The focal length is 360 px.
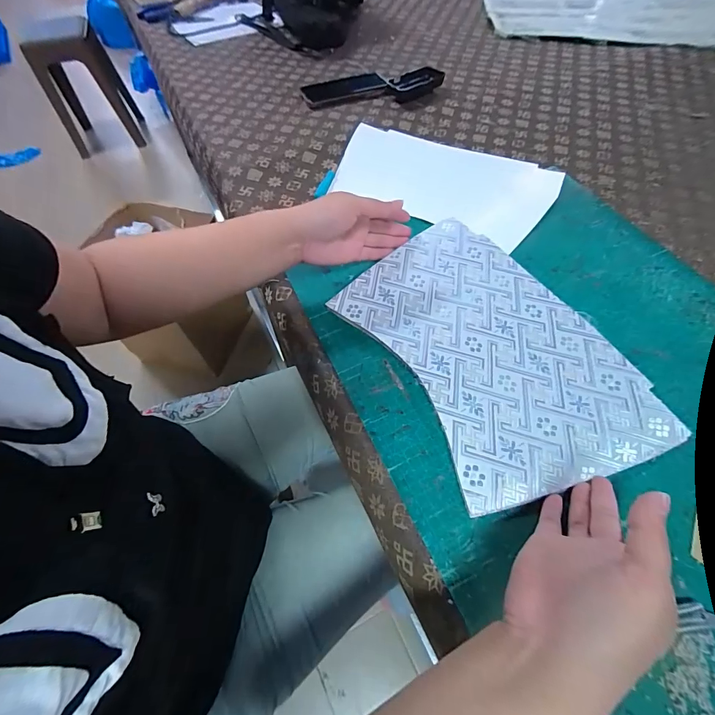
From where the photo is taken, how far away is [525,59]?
76.3cm

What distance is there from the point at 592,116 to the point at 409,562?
777mm

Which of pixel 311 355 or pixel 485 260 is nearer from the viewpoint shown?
pixel 311 355

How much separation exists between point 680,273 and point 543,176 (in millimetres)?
232

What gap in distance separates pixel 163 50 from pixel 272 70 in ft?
0.898

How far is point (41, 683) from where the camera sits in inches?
4.85

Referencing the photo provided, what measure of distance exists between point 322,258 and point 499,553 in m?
0.316

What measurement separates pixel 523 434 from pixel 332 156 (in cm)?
50.4

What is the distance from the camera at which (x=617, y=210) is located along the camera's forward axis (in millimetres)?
501

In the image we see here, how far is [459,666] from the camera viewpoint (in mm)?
204

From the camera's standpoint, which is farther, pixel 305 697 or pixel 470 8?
pixel 470 8

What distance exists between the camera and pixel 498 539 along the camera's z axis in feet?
0.946

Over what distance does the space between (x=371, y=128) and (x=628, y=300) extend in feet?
1.571

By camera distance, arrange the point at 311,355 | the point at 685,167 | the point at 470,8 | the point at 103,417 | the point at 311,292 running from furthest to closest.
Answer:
the point at 470,8 > the point at 685,167 > the point at 311,292 > the point at 311,355 > the point at 103,417

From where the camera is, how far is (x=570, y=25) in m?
0.881

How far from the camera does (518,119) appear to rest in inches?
24.91

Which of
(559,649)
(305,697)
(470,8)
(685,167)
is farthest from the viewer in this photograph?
(470,8)

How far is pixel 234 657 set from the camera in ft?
1.179

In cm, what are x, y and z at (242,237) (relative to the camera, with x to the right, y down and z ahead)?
(-11.3, -11.8, 35.6)

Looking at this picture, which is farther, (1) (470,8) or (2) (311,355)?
(1) (470,8)

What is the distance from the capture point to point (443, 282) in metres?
0.418

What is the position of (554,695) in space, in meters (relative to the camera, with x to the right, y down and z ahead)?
(0.093, 0.159, 0.170)

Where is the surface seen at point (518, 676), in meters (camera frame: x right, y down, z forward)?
(0.080, 0.159, 0.180)
